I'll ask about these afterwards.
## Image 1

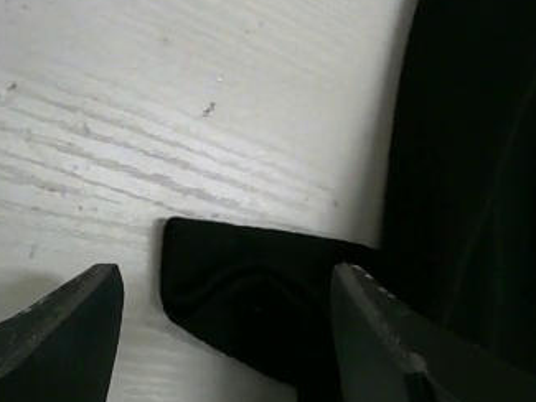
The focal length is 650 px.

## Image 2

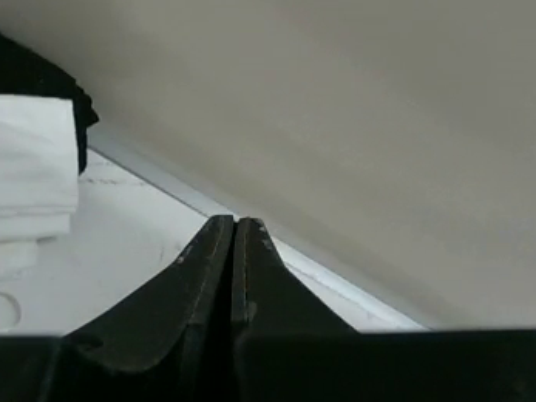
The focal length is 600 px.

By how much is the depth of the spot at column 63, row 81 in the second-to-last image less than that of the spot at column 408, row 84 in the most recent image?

29.3cm

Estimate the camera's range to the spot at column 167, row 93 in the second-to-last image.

18.2cm

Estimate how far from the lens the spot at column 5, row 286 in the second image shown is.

46.7cm

